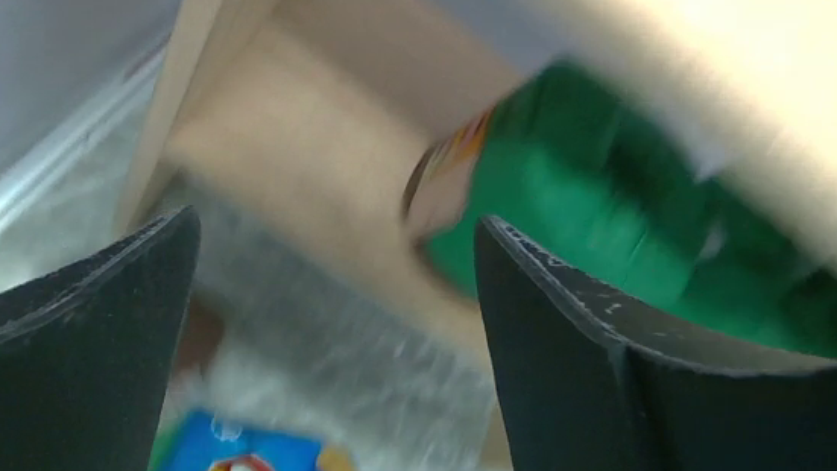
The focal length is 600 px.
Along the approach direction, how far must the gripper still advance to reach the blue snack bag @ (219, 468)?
I'd say 0.010 metres.

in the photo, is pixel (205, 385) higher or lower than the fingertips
In the photo, pixel (205, 385) appears lower than the fingertips.

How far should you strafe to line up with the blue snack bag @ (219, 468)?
Just about 0.090 metres to the left.

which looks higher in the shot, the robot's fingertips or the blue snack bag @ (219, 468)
The robot's fingertips are higher in the shot.

